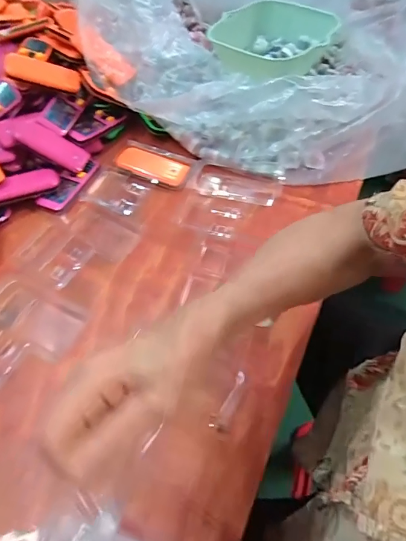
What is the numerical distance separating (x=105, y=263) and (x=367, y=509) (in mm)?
342

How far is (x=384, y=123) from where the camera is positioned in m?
0.566

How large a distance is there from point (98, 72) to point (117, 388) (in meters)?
0.499

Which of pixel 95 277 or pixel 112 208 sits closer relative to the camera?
pixel 95 277

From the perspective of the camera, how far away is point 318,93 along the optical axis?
0.517 meters

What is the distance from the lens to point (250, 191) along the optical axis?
1.796 ft

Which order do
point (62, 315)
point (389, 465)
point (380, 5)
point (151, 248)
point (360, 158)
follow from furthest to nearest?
point (380, 5) > point (360, 158) > point (151, 248) > point (62, 315) > point (389, 465)

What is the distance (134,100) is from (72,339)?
339 millimetres

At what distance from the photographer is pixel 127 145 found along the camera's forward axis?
587mm

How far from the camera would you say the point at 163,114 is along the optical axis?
0.552m

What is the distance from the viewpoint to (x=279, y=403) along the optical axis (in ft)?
1.333

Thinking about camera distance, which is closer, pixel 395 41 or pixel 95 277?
pixel 95 277

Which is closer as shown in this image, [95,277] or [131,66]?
[95,277]

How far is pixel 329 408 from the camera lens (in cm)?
54.3

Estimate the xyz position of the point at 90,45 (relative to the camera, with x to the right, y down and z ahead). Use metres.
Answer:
(-0.171, -0.339, 0.551)

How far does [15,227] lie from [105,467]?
414 millimetres

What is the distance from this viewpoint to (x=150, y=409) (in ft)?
0.725

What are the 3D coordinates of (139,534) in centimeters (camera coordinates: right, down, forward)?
(-5.2, 20.3, 34.4)

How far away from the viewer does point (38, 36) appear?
22.91 inches

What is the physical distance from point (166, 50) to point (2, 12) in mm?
292

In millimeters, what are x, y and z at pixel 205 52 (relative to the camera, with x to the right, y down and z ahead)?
(3, -341, 583)

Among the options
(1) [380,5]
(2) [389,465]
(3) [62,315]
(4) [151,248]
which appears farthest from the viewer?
(1) [380,5]
